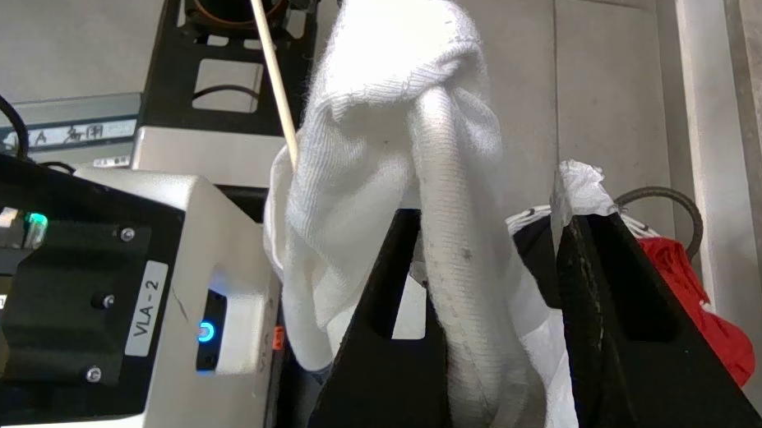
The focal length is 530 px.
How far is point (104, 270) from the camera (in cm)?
23.3
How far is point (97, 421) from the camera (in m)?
0.222
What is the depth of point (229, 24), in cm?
53.0
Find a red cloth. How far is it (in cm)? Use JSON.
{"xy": [727, 339], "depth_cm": 61.8}
